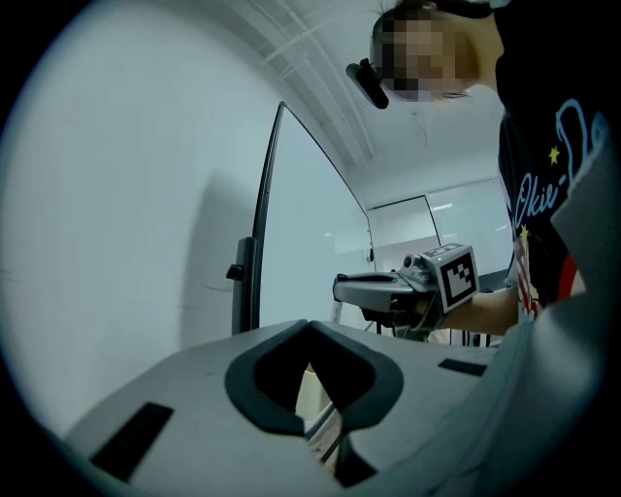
the spot at x=252, y=169 camera distance (cm):
64
depth to the spot at x=370, y=261 (cm):
99
range to the spot at x=290, y=163 (cm):
37
Distance (the spot at x=252, y=169, the spot at x=393, y=249) (cm):
212
the spot at x=212, y=262 or the spot at x=393, y=249 farther away:
spot at x=393, y=249
the spot at x=441, y=180-the spot at x=307, y=251 closer to camera:
spot at x=307, y=251
range the spot at x=307, y=251 to the spot at x=212, y=262 (cm):
32
